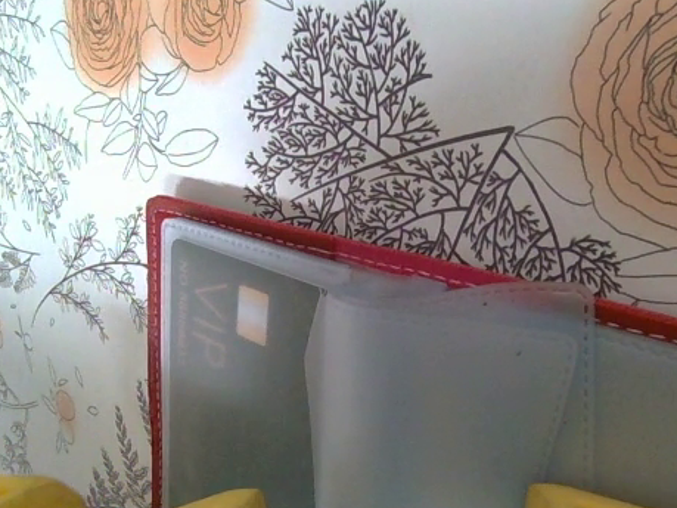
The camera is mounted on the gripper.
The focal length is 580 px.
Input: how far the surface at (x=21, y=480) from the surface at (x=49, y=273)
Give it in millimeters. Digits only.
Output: 76
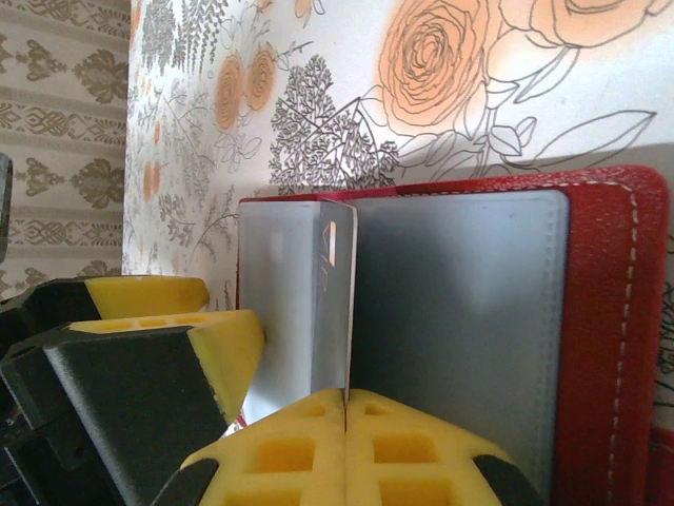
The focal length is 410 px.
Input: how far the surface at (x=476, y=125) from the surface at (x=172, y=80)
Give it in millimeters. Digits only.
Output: 299
